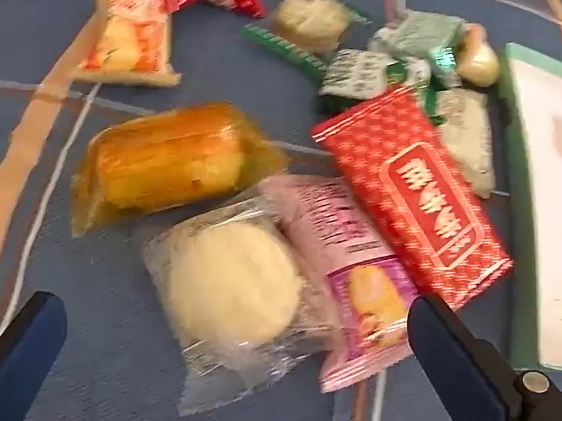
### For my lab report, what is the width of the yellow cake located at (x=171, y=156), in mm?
~45 mm

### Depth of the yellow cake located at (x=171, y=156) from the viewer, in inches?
~7.3 in

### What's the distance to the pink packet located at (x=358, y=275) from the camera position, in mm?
~164 mm

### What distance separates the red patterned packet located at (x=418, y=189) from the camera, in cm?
~17.8 cm

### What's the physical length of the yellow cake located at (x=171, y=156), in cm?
~9.7 cm

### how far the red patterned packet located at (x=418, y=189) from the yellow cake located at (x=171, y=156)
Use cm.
~11.7 cm

